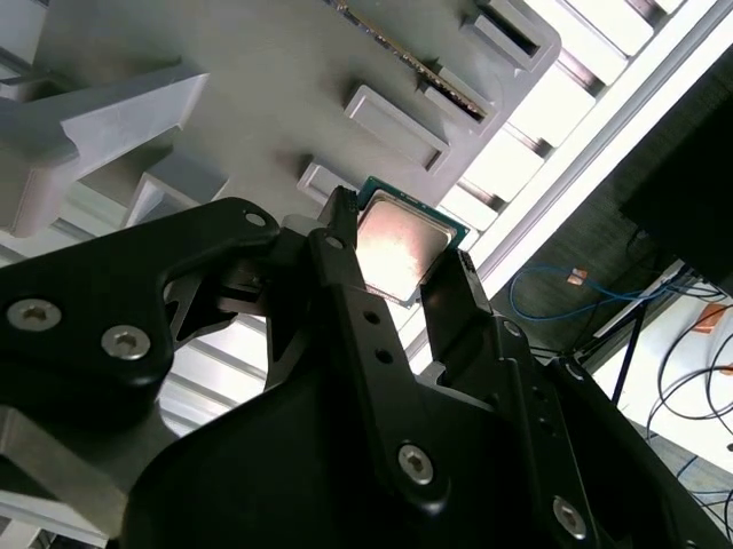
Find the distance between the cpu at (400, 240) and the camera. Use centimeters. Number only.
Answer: 15.1
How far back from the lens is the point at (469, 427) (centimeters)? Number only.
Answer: 8.3
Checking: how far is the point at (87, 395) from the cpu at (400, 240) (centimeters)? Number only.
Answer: 10.8
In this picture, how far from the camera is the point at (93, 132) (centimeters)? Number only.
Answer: 14.7
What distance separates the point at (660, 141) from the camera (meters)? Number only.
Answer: 1.083
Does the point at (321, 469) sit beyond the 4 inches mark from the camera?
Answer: no
